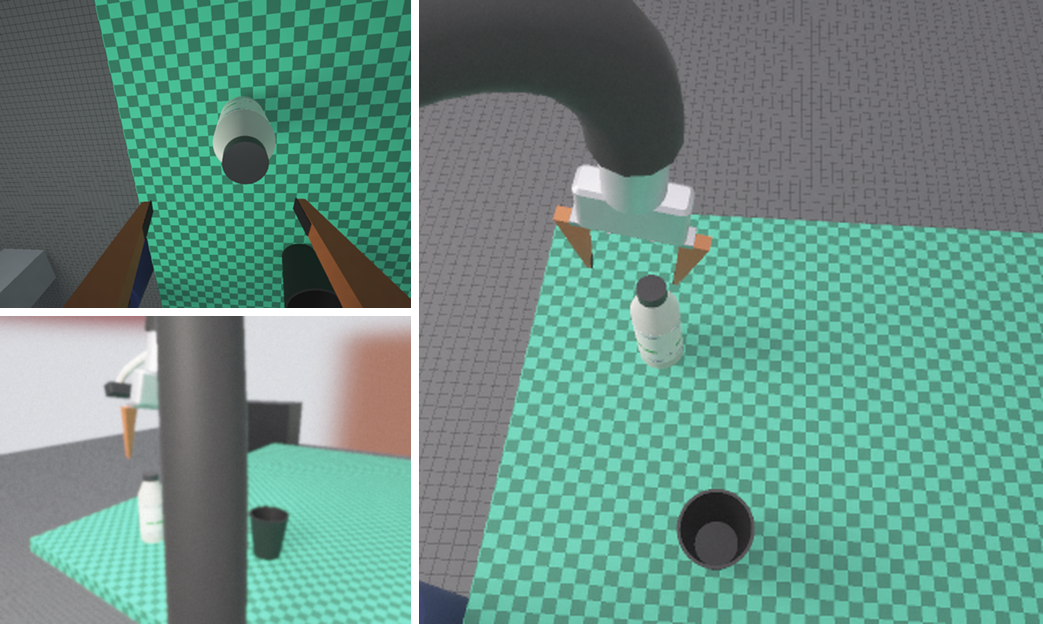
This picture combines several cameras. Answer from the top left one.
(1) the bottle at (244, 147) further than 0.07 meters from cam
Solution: Yes
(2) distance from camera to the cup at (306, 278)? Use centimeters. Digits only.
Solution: 26.3
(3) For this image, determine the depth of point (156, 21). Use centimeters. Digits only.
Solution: 24.2
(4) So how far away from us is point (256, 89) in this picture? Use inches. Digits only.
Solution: 10.0
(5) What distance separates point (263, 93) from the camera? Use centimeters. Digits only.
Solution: 25.5
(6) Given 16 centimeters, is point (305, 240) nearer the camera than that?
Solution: No
